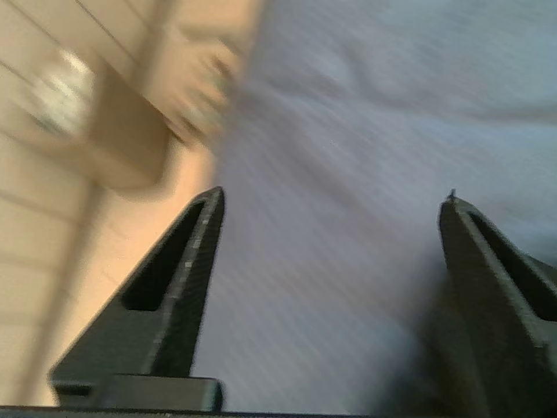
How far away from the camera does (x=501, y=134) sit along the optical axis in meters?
0.192

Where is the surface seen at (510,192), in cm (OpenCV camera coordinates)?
(11.6, -0.8, 18.0)

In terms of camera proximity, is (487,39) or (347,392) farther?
(487,39)

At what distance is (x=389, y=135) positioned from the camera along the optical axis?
0.204 meters

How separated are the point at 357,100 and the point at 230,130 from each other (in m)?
0.085

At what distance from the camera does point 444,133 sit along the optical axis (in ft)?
0.652

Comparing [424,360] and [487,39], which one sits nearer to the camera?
[424,360]

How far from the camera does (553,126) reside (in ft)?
0.611

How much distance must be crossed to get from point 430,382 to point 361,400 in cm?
3.3

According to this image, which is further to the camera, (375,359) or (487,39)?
(487,39)

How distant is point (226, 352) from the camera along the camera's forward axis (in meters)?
0.207

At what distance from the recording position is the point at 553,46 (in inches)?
7.86

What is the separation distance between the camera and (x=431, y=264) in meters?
0.176

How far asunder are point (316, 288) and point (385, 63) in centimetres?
13.7

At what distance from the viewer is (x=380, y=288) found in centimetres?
18.1

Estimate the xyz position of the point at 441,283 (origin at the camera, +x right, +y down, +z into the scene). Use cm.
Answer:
(7.7, 3.5, 17.3)

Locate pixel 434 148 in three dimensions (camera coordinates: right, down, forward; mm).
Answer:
(84, -32, 197)

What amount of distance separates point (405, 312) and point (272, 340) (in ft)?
0.229

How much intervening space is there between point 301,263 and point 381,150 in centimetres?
7.5

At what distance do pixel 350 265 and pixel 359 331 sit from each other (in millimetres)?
32

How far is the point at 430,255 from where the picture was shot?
0.178 metres
